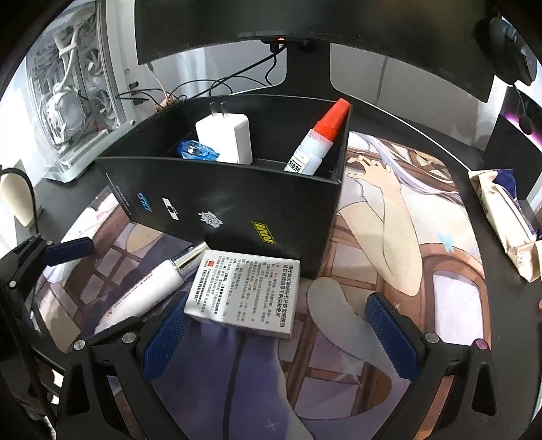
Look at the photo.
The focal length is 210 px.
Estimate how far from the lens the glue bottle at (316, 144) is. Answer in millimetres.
About 146 mm
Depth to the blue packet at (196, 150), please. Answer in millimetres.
About 161 mm
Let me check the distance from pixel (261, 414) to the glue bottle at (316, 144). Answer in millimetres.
About 178 mm
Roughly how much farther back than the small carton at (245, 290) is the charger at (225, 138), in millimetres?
About 58 mm
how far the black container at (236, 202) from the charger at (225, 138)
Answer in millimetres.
About 98 mm
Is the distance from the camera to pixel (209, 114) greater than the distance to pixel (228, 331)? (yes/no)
Yes
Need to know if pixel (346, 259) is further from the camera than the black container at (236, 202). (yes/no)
Yes
